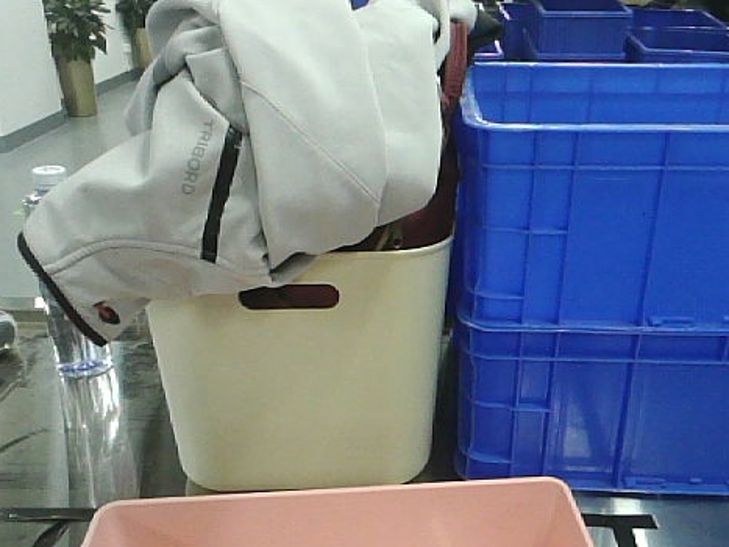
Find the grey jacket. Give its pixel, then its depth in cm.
(272, 124), 45.9 cm
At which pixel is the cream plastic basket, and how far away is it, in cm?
(327, 374), 62.6 cm
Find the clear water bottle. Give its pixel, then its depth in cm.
(81, 355), 86.7 cm
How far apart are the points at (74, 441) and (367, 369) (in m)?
0.345
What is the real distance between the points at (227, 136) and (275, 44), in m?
0.070
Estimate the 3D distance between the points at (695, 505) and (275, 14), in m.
0.527
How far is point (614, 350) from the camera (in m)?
0.627
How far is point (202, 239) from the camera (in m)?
0.477
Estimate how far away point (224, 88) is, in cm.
46.9
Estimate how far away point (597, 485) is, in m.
0.682
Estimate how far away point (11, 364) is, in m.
0.902
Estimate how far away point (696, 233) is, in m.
0.587
